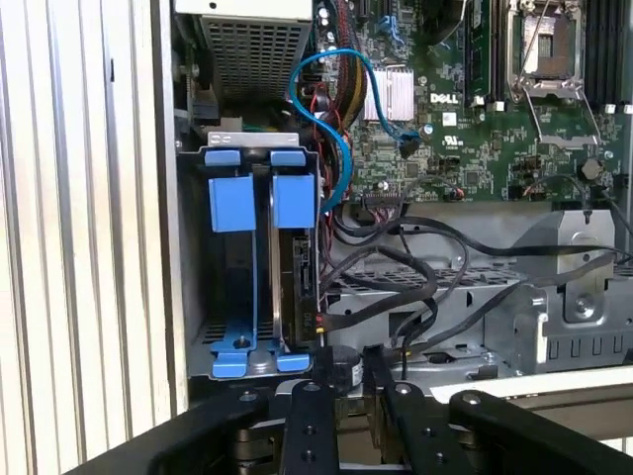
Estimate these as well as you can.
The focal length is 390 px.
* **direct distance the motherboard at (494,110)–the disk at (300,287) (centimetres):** 26
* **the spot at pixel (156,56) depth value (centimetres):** 17
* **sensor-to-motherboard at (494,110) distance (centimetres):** 34
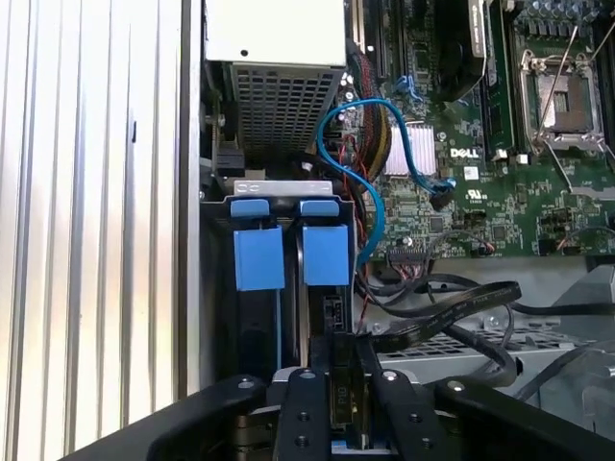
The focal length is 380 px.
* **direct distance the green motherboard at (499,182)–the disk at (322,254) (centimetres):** 24
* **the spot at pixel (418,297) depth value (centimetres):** 32
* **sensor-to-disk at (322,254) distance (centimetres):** 17
